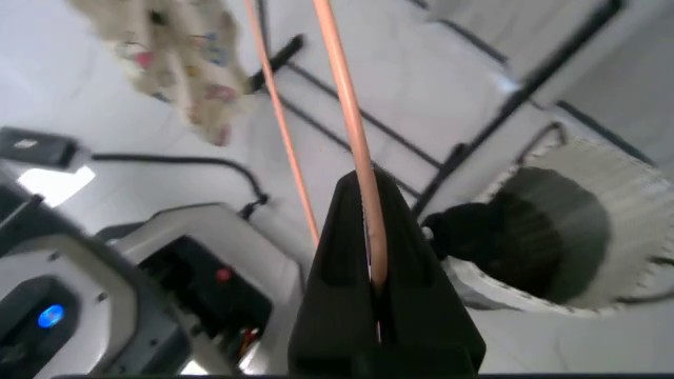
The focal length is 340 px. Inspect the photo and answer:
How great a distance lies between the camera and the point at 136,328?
302 mm

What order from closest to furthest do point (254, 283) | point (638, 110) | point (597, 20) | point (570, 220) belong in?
point (597, 20)
point (254, 283)
point (570, 220)
point (638, 110)

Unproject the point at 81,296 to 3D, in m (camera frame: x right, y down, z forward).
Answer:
(-0.213, 0.090, 0.288)

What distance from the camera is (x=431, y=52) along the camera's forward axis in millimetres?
1342

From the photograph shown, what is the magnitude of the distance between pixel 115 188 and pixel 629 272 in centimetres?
131.9

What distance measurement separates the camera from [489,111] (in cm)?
128.3

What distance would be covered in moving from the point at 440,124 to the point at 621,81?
1.951 feet

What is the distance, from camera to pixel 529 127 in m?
1.278

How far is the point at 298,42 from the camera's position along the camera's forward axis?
1.257m

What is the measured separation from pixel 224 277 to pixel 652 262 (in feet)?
2.821

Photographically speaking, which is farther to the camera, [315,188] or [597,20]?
[315,188]

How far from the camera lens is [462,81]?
1.313m

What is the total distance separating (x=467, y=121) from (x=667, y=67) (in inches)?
22.84

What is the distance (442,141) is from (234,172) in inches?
28.52

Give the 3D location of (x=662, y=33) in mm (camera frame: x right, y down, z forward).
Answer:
(941, -450, 963)

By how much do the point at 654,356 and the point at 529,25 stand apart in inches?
45.39

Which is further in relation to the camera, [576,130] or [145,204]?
[576,130]

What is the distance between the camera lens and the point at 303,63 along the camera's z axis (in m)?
1.262

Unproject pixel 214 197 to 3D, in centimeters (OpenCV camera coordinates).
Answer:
(-36.7, 2.1, 105.9)

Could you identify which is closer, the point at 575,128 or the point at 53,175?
the point at 53,175

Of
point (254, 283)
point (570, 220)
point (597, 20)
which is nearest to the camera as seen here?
point (597, 20)

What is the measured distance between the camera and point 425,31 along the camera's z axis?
137.1cm

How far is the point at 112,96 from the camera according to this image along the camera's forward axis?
1130 millimetres
